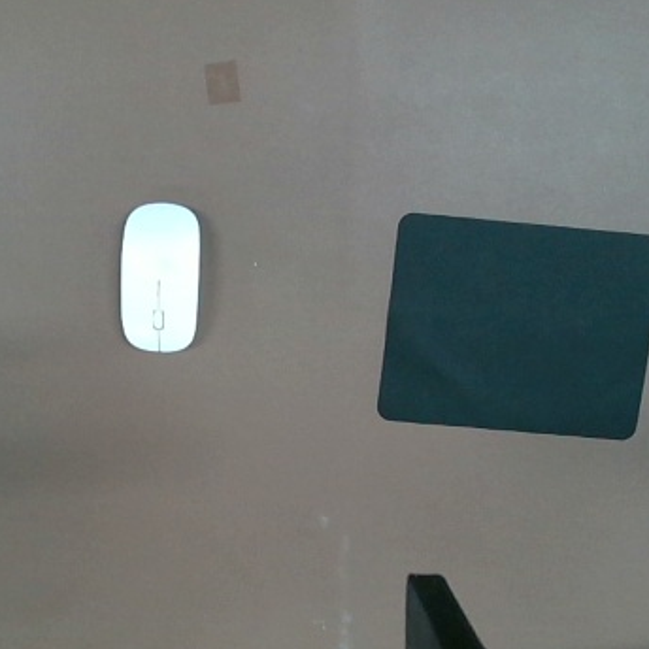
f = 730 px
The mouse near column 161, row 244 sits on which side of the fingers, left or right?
left
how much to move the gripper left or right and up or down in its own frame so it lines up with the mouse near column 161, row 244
left: 1.9 inches, up: 3.2 inches
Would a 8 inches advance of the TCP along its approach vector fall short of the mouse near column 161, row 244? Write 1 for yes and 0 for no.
1
